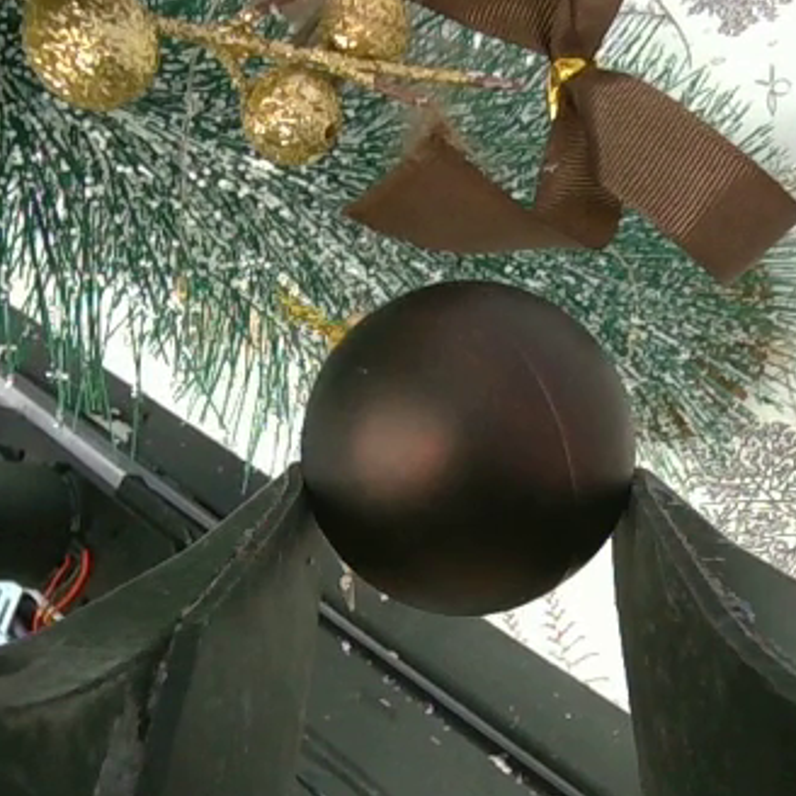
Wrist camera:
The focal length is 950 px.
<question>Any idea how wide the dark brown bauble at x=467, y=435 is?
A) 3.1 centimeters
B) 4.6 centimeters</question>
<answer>B</answer>
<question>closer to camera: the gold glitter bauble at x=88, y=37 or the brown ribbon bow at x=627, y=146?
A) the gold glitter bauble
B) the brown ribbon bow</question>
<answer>A</answer>
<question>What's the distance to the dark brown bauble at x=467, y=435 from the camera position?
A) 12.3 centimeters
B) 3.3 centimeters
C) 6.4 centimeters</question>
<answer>A</answer>
